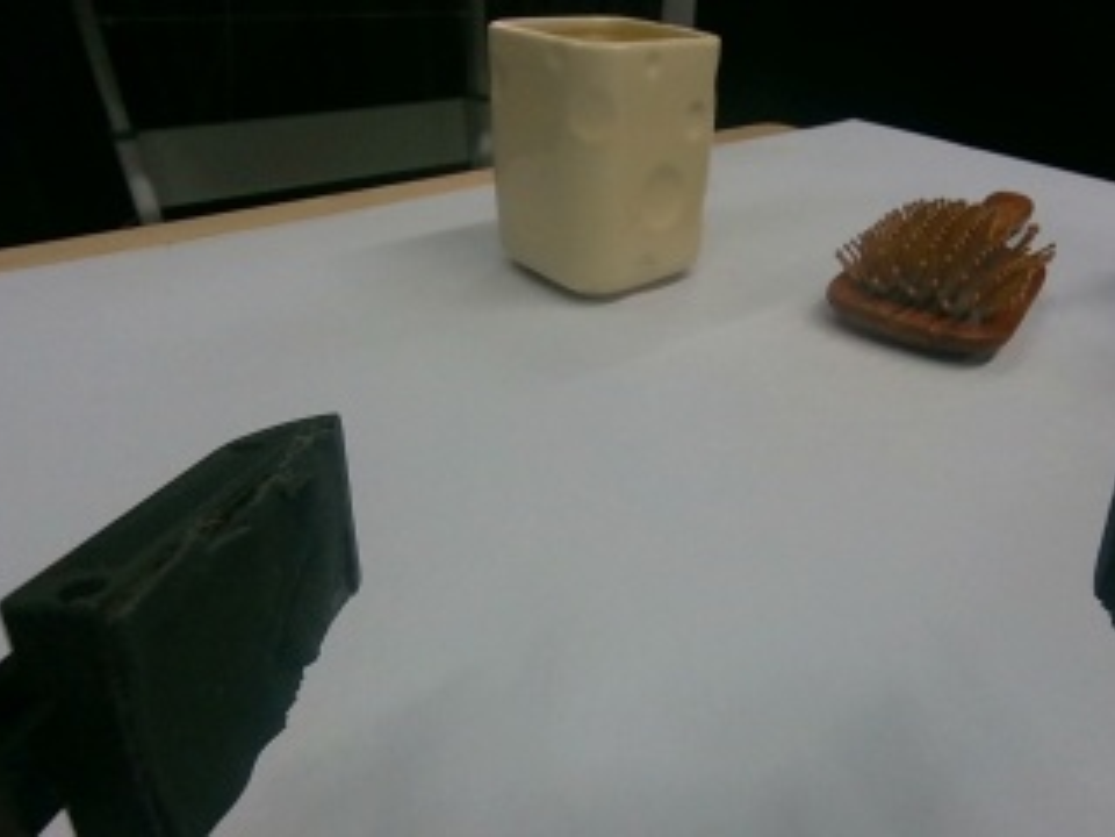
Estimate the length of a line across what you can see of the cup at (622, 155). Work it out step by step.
Real span ≈ 10.0 cm
Edges: (493, 155), (709, 155)
Span in the image = 709 − 493 = 216 px
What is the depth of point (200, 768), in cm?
6.4
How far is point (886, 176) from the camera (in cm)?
56.8
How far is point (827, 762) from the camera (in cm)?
16.7
